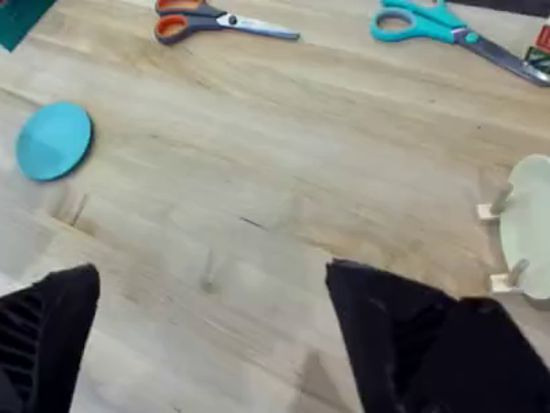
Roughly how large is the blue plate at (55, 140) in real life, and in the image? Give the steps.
Actual span ≈ 11.8 cm
Opposite edges: (23, 172), (85, 110)
Span in pixels = √((85 - 23)² + (172 - 110)²) = 88 px
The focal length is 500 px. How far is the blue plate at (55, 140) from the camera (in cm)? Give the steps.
Depth = focal length × actual span / span in pixels = 500 × 11.8 / 88 = 67.0 cm
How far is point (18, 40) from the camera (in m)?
0.751
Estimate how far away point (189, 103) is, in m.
0.618
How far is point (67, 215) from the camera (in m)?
0.626
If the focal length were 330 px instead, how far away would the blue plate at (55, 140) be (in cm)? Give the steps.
Depth = focal length × actual span / span in pixels = 330 × 11.8 / 88 = 44.3 cm
